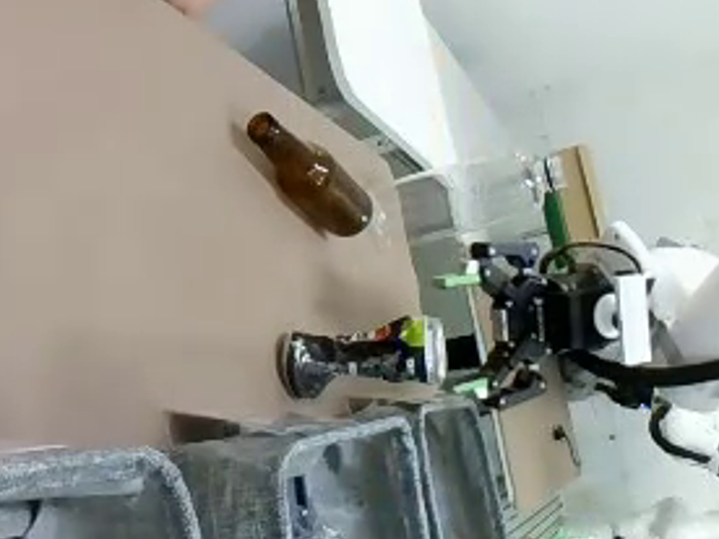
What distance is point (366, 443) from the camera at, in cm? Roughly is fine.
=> 72 centimetres
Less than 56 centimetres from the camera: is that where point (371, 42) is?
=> No
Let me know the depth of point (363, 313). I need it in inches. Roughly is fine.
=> 39 inches
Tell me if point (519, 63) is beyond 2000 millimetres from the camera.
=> Yes
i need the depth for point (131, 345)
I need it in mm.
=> 563 millimetres
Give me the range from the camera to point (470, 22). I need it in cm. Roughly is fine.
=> 325 centimetres
